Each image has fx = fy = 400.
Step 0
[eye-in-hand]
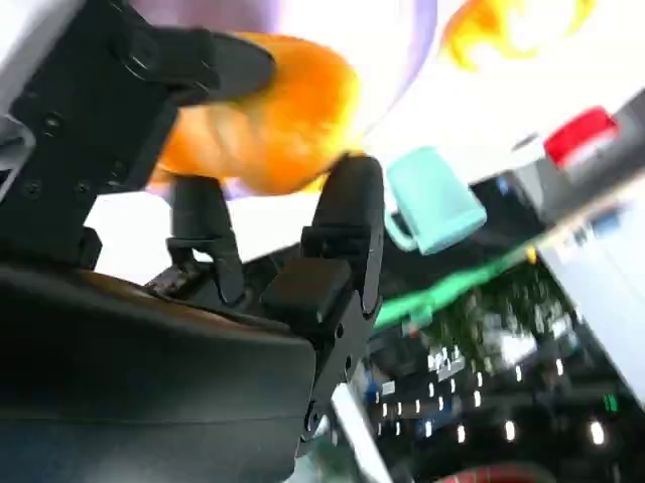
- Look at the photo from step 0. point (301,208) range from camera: 41.4 cm.
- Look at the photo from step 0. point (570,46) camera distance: 36.3 cm.
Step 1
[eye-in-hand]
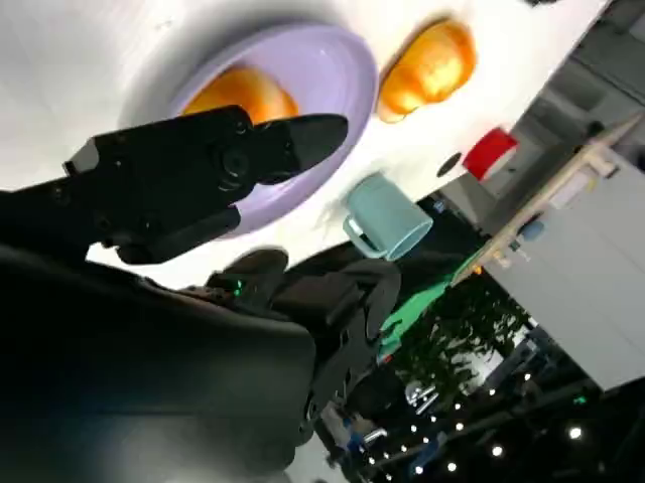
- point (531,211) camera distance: 198.4 cm.
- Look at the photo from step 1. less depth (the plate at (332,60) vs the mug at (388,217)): The plate.
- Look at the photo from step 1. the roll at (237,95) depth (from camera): 22.5 cm.
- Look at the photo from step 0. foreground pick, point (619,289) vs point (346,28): Point (346,28).
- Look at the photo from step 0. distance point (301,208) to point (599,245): 227.0 cm.
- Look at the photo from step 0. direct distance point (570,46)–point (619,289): 228.4 cm.
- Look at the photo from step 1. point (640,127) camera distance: 179.6 cm.
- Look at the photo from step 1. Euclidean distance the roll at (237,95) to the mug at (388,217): 29.9 cm.
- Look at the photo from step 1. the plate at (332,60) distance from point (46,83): 17.6 cm.
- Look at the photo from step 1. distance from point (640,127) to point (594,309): 103.8 cm.
